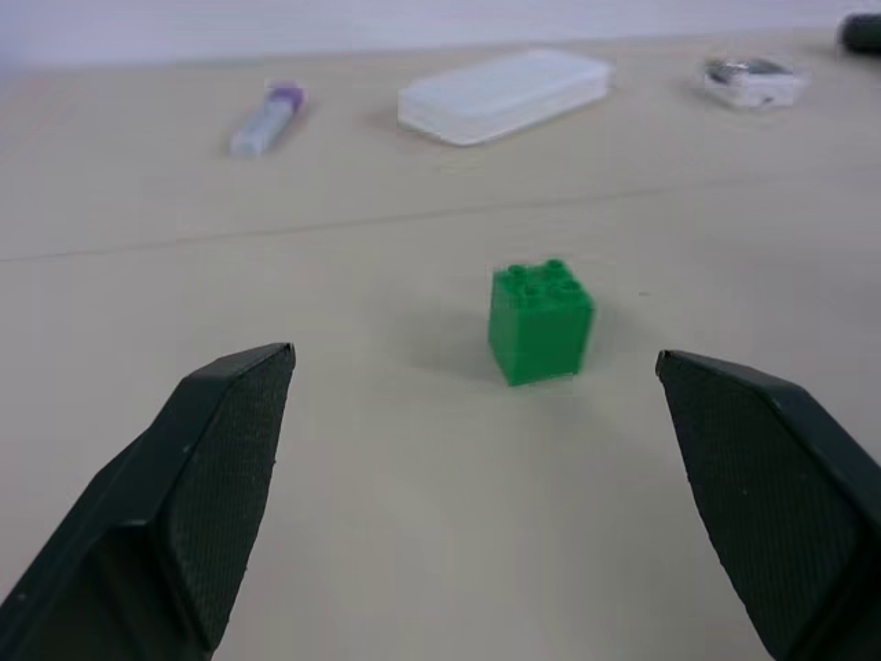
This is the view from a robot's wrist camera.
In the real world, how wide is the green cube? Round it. The green cube: about 4 centimeters.
